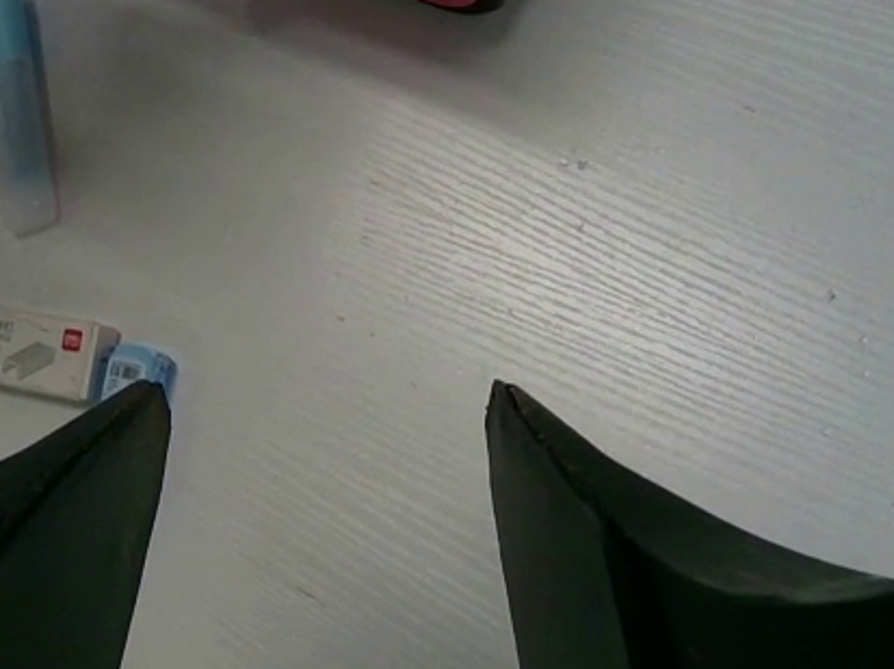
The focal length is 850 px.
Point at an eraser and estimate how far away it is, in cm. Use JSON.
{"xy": [31, 351], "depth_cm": 32.7}
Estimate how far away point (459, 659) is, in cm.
27.5
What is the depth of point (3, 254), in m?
0.359
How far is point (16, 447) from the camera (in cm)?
33.8
